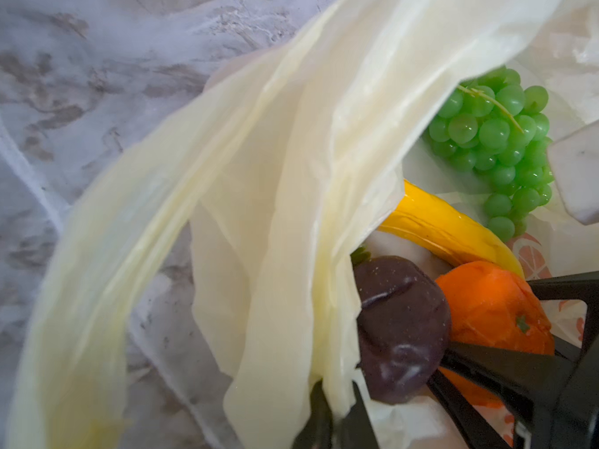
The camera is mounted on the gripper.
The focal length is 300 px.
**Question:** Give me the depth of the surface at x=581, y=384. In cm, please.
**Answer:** 7.7 cm

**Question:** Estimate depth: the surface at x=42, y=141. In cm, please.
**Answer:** 13.5 cm

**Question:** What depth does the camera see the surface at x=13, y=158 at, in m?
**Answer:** 0.130 m

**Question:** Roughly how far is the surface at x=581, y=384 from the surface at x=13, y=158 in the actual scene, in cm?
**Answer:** 20.8 cm

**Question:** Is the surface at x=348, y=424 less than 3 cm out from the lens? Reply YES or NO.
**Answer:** NO

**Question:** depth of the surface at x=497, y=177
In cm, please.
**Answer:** 19.5 cm

